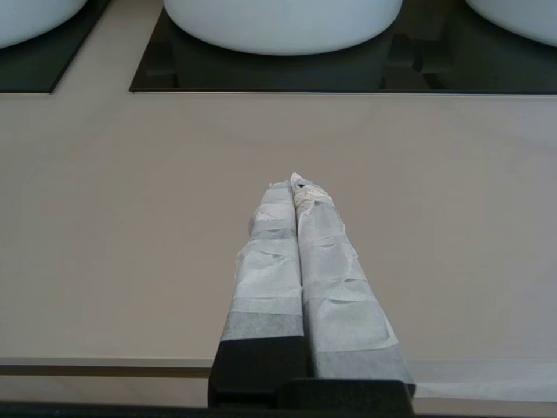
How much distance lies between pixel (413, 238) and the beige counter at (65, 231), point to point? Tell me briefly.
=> approx 26 centimetres
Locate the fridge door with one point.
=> The camera can't see the fridge door from here.
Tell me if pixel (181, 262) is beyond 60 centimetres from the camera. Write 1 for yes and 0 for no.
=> 0
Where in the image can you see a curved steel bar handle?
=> The camera can't see the curved steel bar handle from here.
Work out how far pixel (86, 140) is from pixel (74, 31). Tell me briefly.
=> 21 centimetres or so.
